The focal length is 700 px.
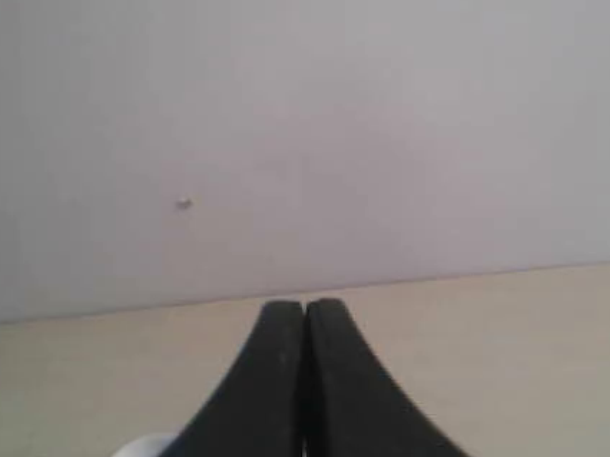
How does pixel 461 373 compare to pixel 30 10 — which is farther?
pixel 30 10

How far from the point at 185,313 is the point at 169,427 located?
21.6cm

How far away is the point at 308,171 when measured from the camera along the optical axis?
71.3cm

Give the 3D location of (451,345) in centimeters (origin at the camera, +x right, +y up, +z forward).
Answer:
(12.4, -9.8, 61.3)

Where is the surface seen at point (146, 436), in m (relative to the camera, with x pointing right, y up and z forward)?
(-0.129, -0.168, 0.597)

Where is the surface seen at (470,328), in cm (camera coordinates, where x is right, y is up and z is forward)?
(14.4, -8.6, 63.2)

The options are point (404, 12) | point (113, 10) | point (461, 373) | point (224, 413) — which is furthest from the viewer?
point (113, 10)

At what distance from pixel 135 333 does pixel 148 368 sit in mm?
94

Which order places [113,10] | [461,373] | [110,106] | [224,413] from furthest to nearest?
[110,106] > [113,10] > [461,373] > [224,413]

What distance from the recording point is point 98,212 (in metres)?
0.80

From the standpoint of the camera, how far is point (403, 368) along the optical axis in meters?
0.60

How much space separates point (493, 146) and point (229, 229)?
293mm

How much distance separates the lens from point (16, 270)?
2.808ft

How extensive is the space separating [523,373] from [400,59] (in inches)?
11.33

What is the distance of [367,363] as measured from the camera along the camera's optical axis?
9.5 centimetres

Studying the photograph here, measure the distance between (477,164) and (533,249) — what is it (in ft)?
0.34

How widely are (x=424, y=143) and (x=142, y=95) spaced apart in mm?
292

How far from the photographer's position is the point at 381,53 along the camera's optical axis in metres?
0.64

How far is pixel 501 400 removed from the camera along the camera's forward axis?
0.53m

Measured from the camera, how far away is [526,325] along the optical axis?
24.18 inches

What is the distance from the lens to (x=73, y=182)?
0.78 m

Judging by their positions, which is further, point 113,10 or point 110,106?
point 110,106

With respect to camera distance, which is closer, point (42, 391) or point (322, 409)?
point (322, 409)
